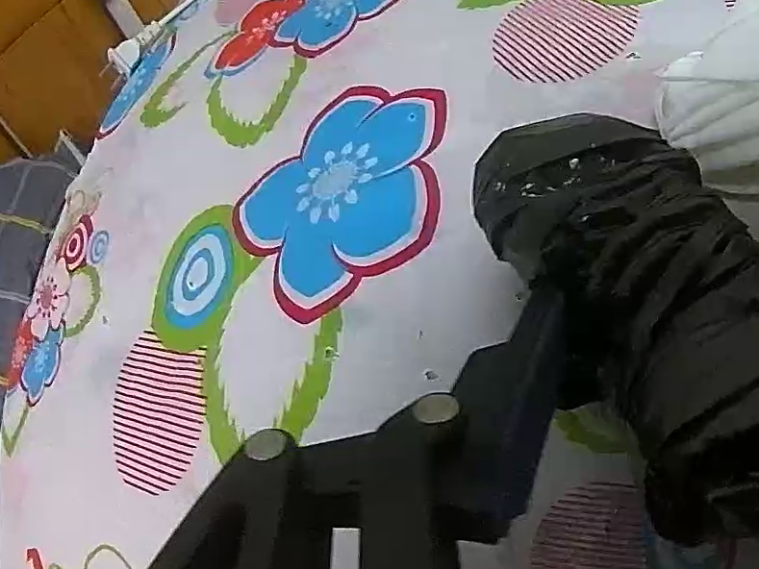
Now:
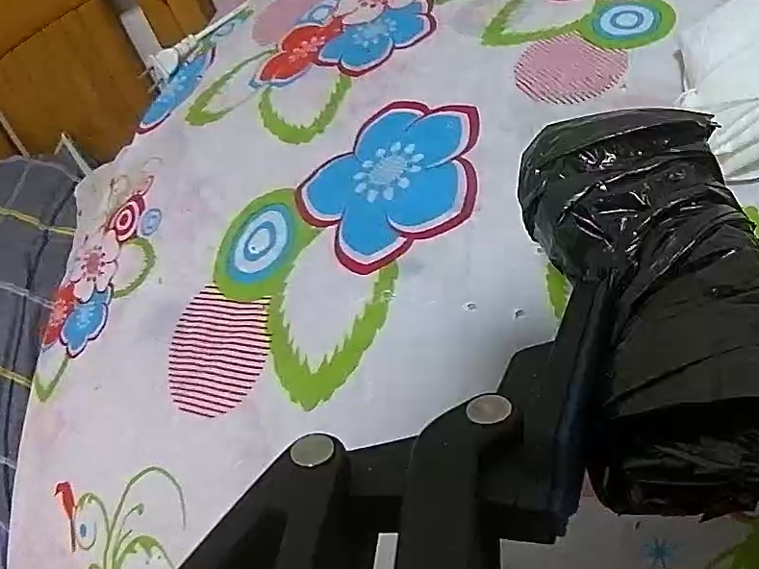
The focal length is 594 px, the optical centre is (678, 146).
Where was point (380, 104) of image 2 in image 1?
[335, 91]
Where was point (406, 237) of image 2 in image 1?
[353, 273]
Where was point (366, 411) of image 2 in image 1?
hidden
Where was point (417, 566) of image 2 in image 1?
on the gripper
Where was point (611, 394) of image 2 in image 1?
on the gripper
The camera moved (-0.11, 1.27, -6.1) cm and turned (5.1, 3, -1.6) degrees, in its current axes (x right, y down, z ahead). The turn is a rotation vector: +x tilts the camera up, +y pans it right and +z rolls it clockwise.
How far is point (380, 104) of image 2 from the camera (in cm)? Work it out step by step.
In image 1: (335, 91)
Lens distortion: too large to triangulate
Depth by eye ≈ 25.8 cm
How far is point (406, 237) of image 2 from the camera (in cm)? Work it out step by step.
In image 1: (353, 273)
Lens distortion: too large to triangulate
Depth by eye ≈ 20.0 cm
